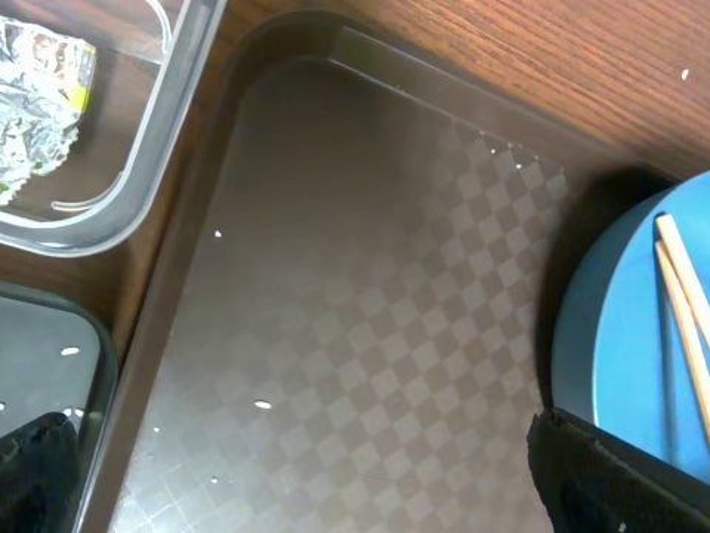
the light blue cup near column 623, row 385 distance from fingertips = 25.0 centimeters
gripper approach distance the brown tray near column 395, row 206 = 14.9 centimeters
TCP lateral offset to the brown tray near column 395, row 206 = Right by 4.7 centimeters
